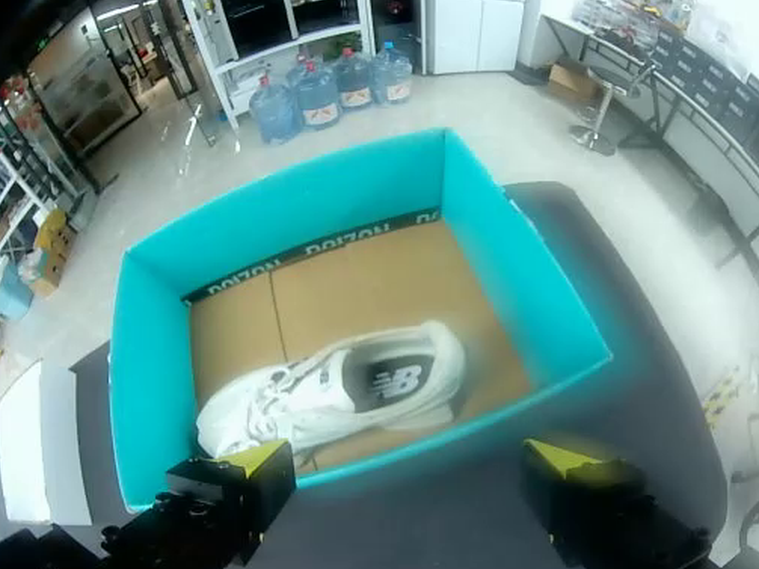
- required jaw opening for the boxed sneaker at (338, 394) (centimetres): 7.3
